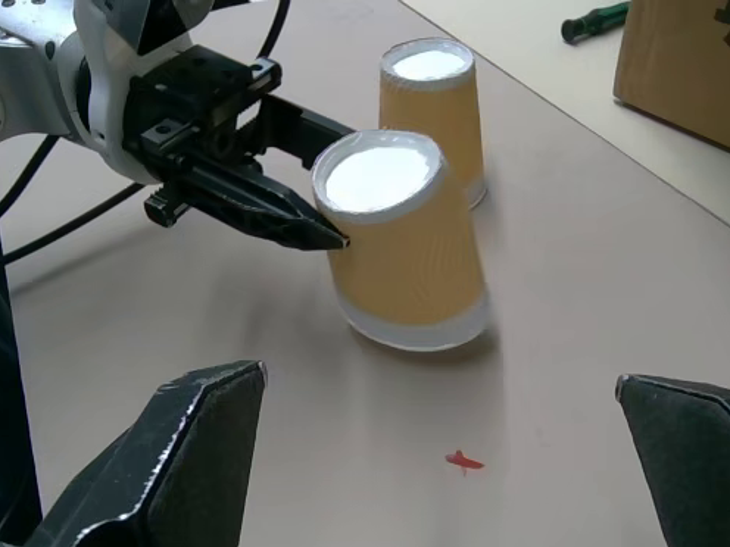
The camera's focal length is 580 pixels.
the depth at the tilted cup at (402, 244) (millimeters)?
237

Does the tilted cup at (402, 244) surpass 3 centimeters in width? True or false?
True.

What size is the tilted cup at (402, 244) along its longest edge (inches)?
4.0

